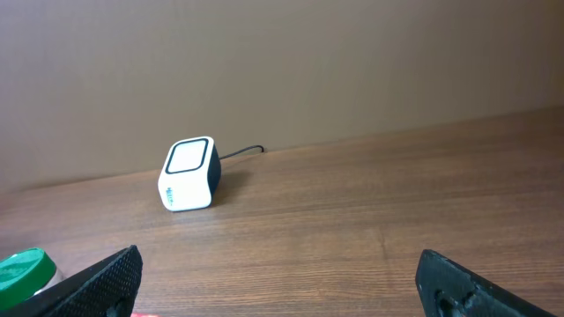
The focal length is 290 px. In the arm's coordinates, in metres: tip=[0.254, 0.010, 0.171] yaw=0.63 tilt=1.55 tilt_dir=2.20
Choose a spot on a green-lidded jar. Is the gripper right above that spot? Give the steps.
Green-lidded jar: pixel (30, 274)
Going straight down, the gripper lands: below the image
Error right in the image ~ -0.281 m
Error up in the image ~ 0.136 m
Image right, in the arm's axes = (cos(yaw), sin(yaw)) = (cos(0.63), sin(0.63)) = (0.808, 0.589)
Image up, in the arm's axes = (-sin(yaw), cos(yaw)) = (-0.589, 0.808)
Move = error right * image right + error up * image up = -0.281 * (0.808, 0.589) + 0.136 * (-0.589, 0.808) = (-0.307, -0.056) m
Goal = tip + move = (0.254, 0.010) + (-0.307, -0.056) = (-0.053, -0.046) m
Length of the move = sqrt((-0.307)**2 + (-0.056)**2) = 0.312 m
Lined up (within 0.02 m)? 0.312 >= 0.02, so no
